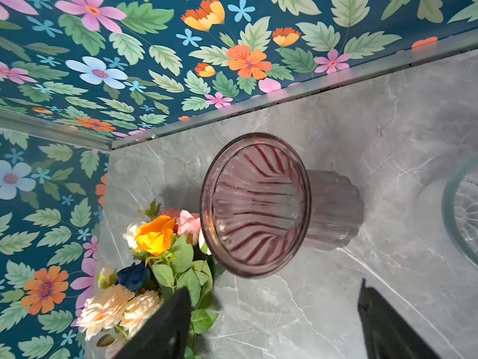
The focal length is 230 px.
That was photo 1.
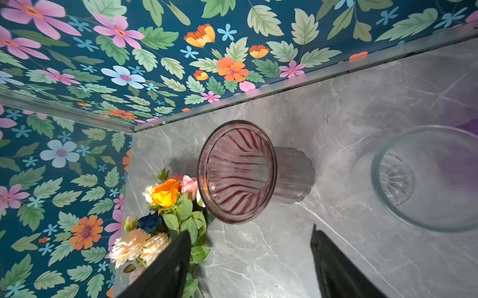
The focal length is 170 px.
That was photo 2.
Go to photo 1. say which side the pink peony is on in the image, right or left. Left.
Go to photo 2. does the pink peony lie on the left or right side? Left.
